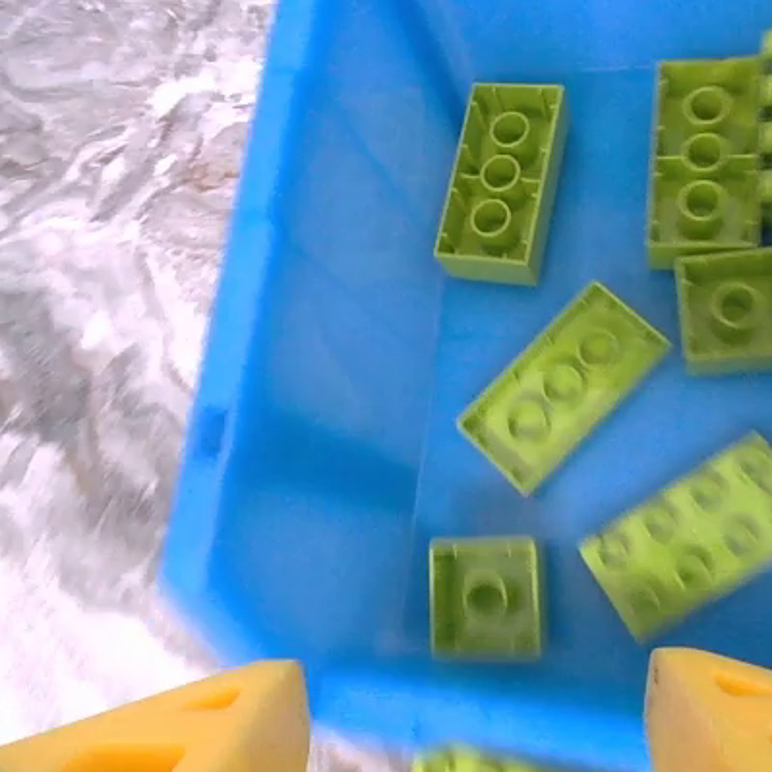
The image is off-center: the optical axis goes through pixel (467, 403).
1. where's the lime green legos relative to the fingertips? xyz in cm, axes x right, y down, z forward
(2.9, -4.0, 14.4)
